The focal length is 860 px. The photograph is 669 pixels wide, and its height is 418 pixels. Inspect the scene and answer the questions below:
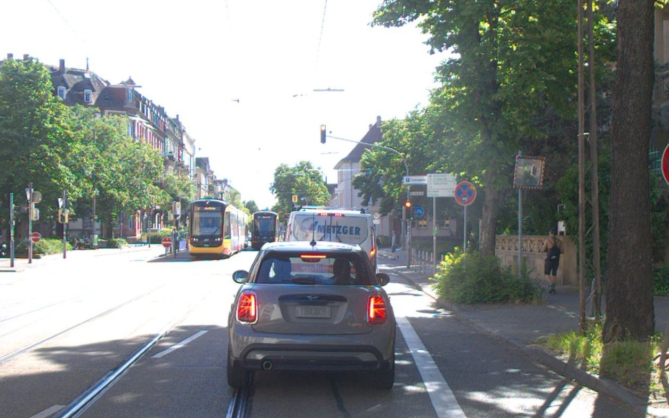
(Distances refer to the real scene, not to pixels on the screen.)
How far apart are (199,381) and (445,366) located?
316 centimetres

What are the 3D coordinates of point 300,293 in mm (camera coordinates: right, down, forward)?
(-327, 778, 8346)

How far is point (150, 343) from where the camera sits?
39.8 ft

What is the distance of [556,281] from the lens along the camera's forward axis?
73.8ft

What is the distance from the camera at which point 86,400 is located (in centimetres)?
799

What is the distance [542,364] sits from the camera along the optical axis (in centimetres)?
1103

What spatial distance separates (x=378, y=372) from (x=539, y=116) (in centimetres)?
1805

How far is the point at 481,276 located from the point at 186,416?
1388cm

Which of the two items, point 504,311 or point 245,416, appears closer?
point 245,416

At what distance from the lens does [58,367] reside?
9.80 meters

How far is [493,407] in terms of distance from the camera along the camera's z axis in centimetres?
799

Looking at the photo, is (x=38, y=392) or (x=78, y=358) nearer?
(x=38, y=392)

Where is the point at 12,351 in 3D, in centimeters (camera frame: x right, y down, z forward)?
(-430, 181, 1141)

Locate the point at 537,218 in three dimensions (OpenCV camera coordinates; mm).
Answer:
(7545, 342, 32027)

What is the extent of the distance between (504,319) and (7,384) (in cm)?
1033

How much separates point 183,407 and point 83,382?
176 cm

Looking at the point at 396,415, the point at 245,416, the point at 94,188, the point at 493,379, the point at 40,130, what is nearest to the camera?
the point at 396,415

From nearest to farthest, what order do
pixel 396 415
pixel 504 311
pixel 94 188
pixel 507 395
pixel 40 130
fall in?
pixel 396 415
pixel 507 395
pixel 504 311
pixel 40 130
pixel 94 188

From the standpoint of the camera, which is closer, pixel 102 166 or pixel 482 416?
pixel 482 416

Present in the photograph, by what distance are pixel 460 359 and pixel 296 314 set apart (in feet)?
11.7

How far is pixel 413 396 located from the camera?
8258 mm

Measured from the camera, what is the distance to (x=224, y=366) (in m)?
10.2

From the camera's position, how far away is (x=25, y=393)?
8.30 metres
